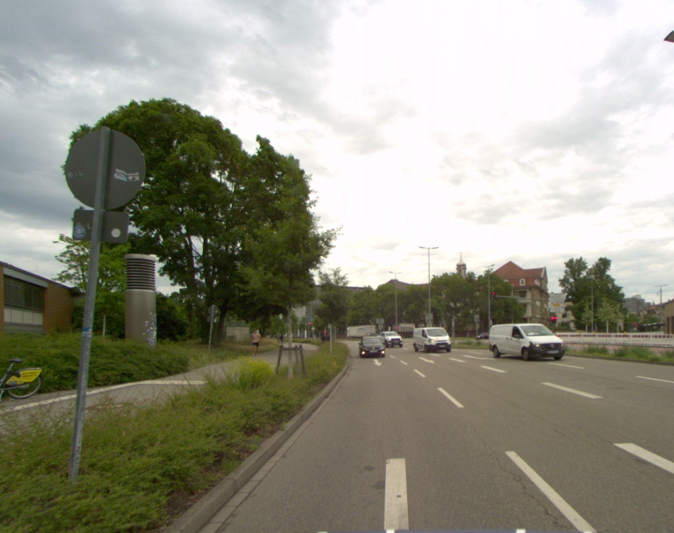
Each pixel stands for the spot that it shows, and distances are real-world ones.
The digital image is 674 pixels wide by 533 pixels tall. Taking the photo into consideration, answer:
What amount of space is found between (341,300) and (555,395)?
14283 millimetres

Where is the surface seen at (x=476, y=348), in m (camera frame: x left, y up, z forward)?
(-11.86, -6.79, 30.67)

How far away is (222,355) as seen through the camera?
23.8 m

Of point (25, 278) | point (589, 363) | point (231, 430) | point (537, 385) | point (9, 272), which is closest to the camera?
point (231, 430)

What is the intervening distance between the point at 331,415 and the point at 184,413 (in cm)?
336

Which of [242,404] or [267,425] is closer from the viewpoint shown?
[267,425]

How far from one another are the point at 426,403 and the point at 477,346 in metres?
25.0

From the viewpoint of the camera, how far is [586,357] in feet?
57.2

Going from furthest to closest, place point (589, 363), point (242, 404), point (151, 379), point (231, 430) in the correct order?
point (589, 363) > point (151, 379) > point (242, 404) > point (231, 430)

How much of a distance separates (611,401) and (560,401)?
1091mm

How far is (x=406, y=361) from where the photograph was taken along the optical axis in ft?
71.7

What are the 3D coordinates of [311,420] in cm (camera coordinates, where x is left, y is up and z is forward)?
(48, -302, 733)

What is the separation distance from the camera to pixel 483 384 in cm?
1108

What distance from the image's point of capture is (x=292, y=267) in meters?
9.97

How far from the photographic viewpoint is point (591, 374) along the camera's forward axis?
11.8m

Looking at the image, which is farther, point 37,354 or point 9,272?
point 9,272

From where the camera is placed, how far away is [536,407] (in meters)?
7.34

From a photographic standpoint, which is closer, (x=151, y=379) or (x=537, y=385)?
(x=537, y=385)

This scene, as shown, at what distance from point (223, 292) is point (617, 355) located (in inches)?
989

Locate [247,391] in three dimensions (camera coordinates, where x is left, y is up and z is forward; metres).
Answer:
(1.58, -2.24, 6.92)

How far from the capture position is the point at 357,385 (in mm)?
12431

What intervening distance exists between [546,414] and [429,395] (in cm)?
349

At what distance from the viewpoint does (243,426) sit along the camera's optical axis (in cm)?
535
